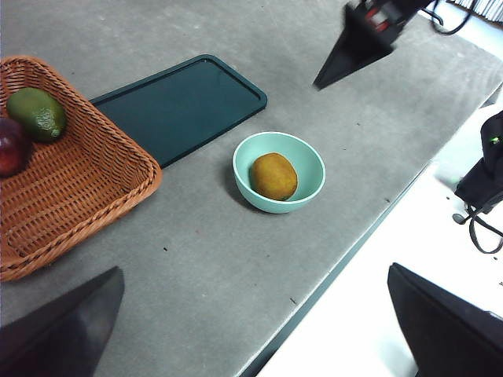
Q: How wide is the bowl, so I know how far to open the claw? A rough figure will do. Tell me briefly.
A: 0.12 m
Q: Please give distance of the dark tray seen at [177, 106] from the bowl seen at [309, 170]. A rough figure will do. Tell me briefly.
A: It comes to 0.24 m.
Q: Please tell me the depth of the bowl as seen from the camera. A rough figure will do. Tell me briefly.
A: I'd estimate 0.49 m.
